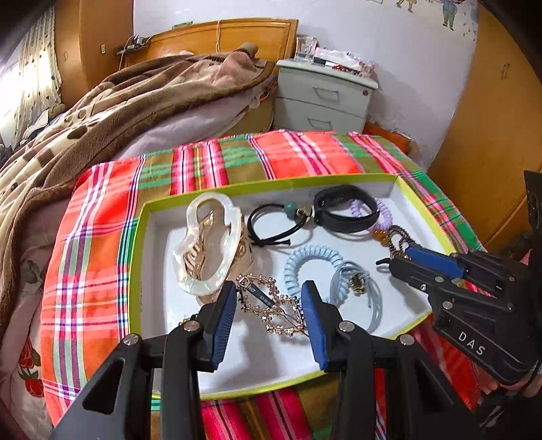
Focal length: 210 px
Q1. Which of the spot at pixel [295, 114] and the spot at pixel [234, 356] is at the greater distance from the camera?
A1. spot at pixel [295, 114]

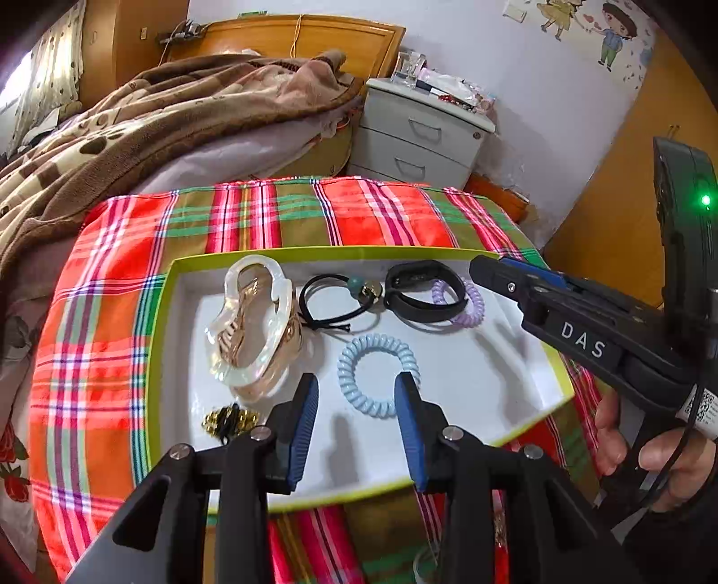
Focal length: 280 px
Q2. Which of the spot at pixel [425, 517] and the spot at pixel [439, 184] is at the greater distance from the camera?
A2. spot at pixel [439, 184]

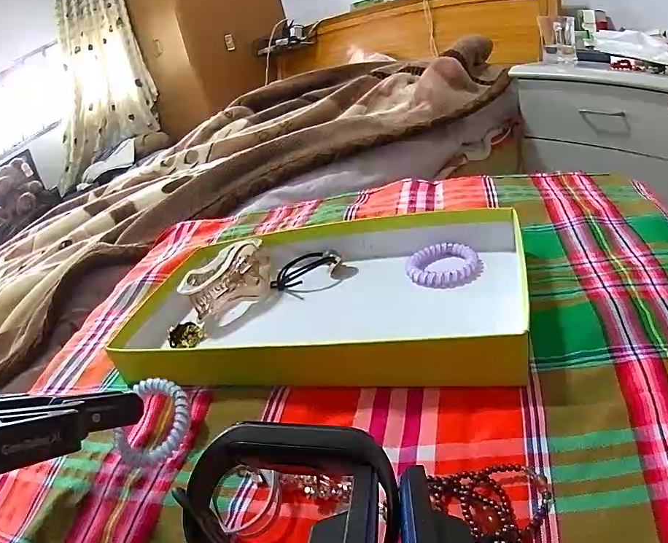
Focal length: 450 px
Q3. Which of the spot at pixel [165, 38] and the spot at pixel [101, 474] is at the greater distance from the camera?
A3. spot at pixel [165, 38]

